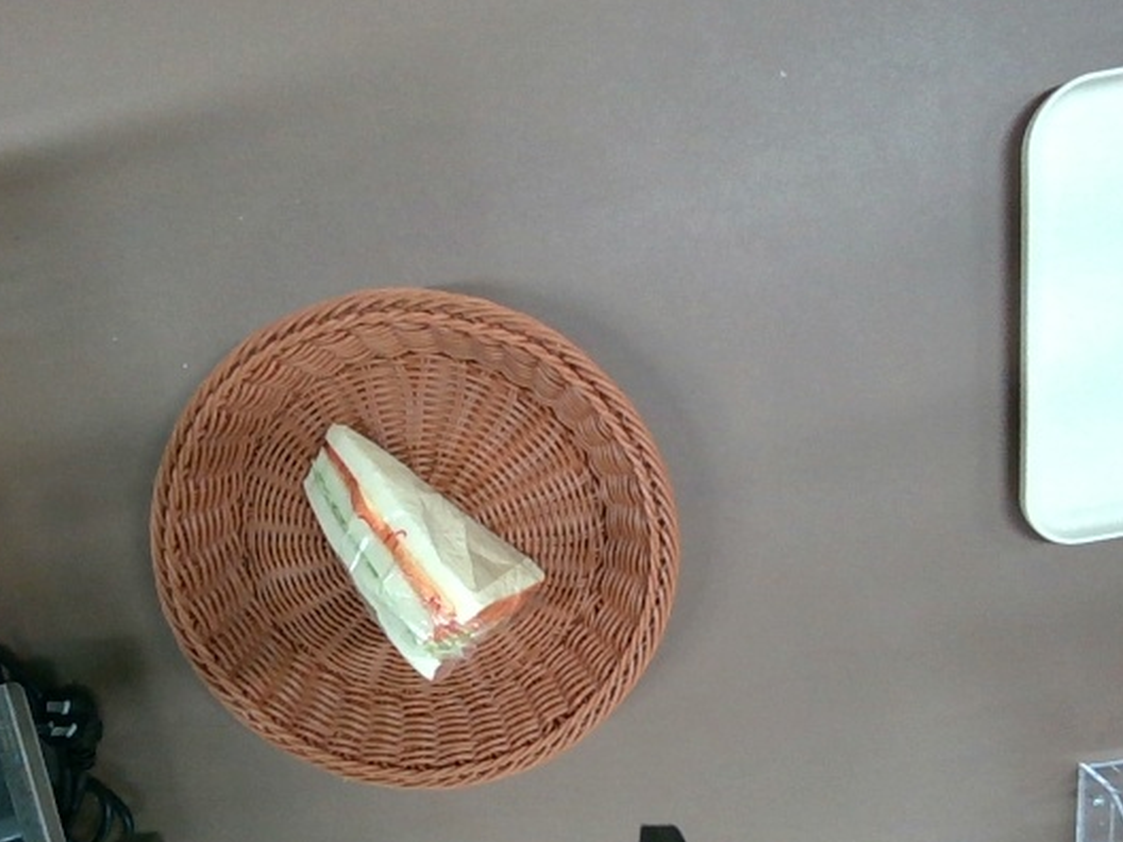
The width across the basket works out to 11.4 in.
The sandwich is at a depth of 16.1 in.
